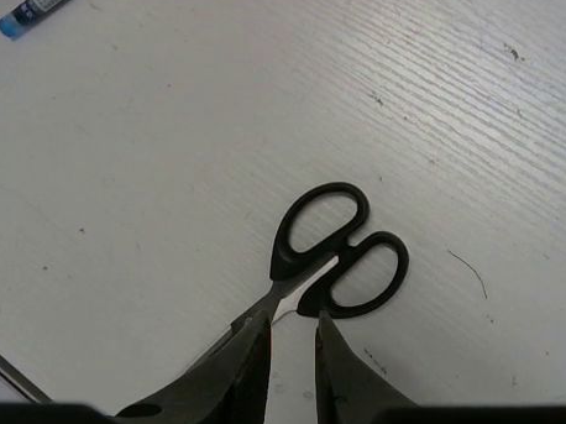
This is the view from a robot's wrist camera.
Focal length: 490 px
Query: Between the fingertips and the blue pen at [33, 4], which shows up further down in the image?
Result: In the image, the fingertips appear further down.
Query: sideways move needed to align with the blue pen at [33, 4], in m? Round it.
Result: Best guess: 0.15 m left.
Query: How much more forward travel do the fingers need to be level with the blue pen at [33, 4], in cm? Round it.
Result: Something like 19 cm.
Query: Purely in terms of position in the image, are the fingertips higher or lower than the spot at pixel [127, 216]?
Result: The fingertips are lower in the image.
